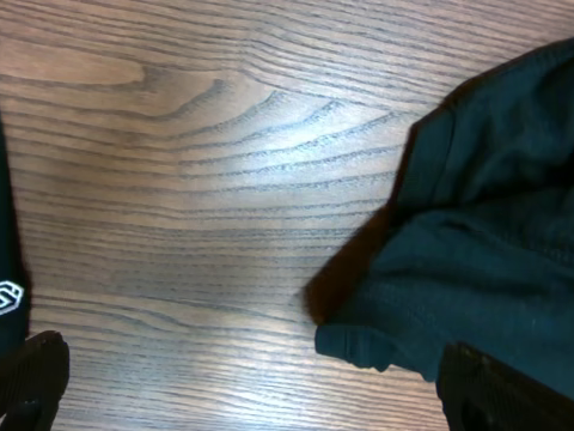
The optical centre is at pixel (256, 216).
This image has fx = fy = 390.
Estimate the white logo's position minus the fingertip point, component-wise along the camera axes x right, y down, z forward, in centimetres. -12.8, 0.7, 9.8
